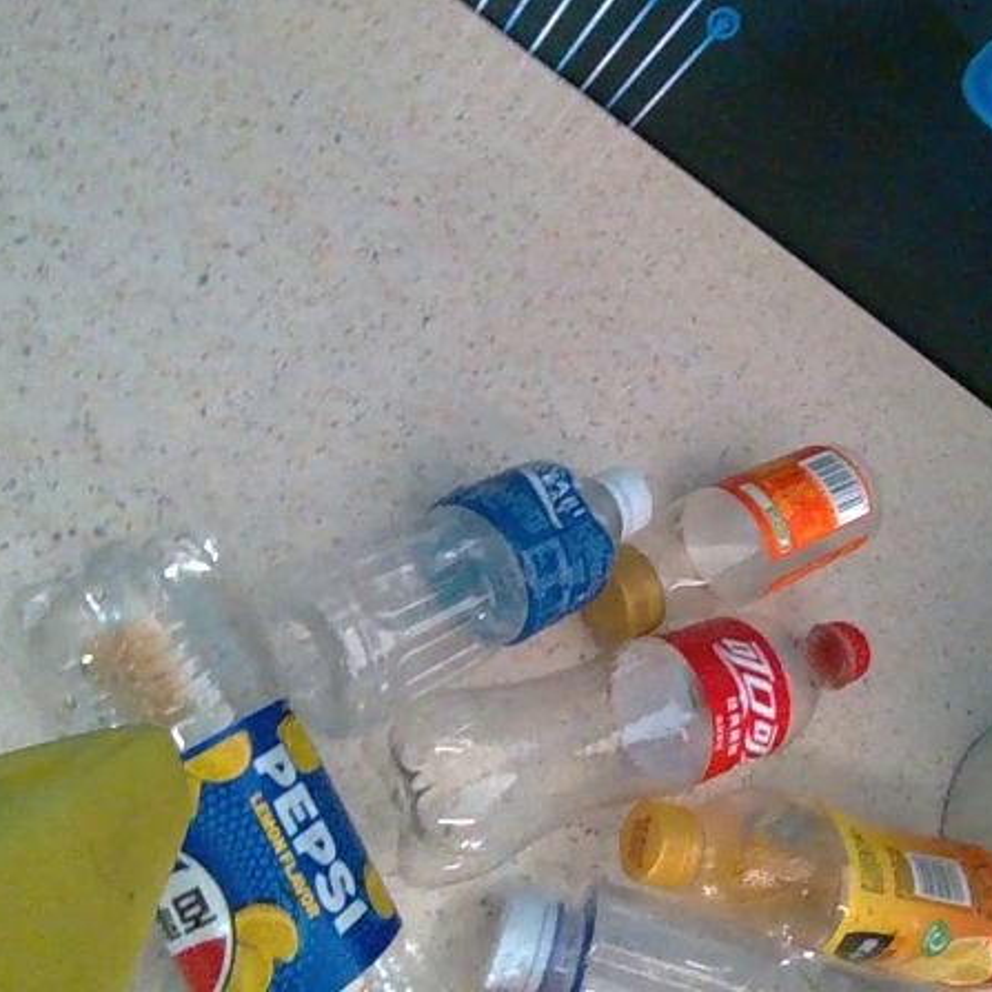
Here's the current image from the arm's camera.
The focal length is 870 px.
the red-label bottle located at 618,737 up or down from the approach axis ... down
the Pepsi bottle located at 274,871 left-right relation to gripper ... left
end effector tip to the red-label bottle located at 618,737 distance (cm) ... 23.3
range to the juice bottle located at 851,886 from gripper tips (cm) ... 29.3
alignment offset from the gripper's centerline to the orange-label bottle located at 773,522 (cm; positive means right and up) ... 7.4, -12.8
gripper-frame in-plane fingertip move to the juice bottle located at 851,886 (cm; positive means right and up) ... 9.6, -22.8
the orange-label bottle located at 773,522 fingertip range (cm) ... 30.3
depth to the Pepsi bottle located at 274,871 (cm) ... 23.0
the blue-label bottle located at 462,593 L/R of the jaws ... left
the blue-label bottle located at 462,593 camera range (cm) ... 29.3
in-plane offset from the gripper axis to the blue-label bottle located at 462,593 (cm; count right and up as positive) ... -4.9, -10.1
